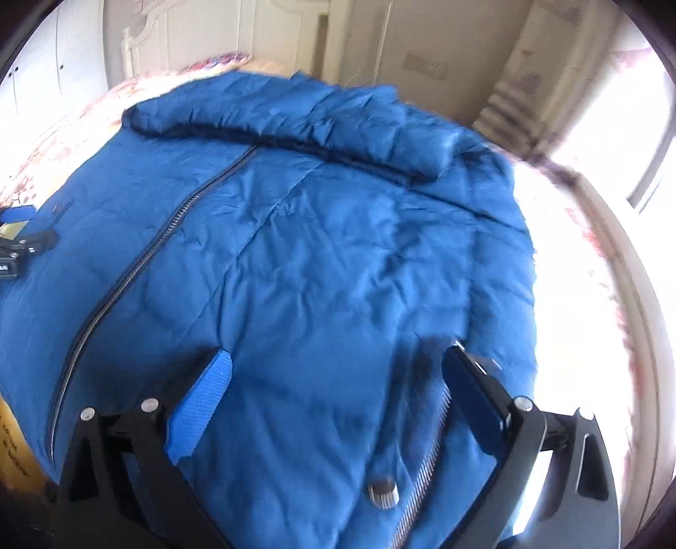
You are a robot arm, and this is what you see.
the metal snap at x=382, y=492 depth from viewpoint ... 86 mm
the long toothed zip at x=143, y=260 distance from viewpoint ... 139 mm
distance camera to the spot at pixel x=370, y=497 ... 85 mm
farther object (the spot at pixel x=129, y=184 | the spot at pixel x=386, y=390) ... the spot at pixel x=129, y=184
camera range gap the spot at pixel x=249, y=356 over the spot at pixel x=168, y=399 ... 57 mm
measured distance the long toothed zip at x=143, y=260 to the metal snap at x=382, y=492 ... 192 mm
